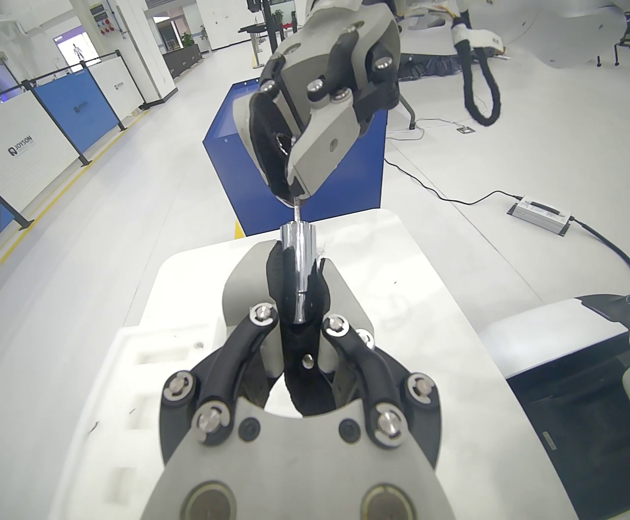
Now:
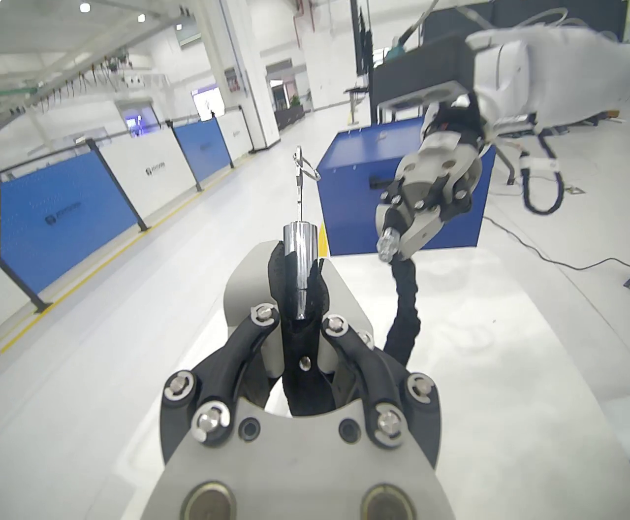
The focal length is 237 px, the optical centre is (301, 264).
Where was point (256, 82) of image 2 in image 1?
[134, 20]
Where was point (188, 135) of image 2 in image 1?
[55, 95]
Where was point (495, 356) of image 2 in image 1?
[398, 316]
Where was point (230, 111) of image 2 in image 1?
[106, 59]
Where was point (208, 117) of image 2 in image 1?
[79, 69]
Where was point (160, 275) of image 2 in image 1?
[59, 278]
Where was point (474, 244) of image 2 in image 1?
[378, 205]
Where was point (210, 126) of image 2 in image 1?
[82, 81]
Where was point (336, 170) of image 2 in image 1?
[229, 140]
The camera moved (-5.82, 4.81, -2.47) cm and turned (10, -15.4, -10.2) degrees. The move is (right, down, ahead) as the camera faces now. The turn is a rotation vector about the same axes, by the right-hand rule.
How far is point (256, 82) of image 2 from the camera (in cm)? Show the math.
In image 1: (134, 20)
Lens distortion: too large to triangulate
Depth by eye ~ 521.5 cm
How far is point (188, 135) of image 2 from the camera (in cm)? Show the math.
In image 1: (55, 95)
Lens distortion: too large to triangulate
Depth by eye ~ 394.8 cm
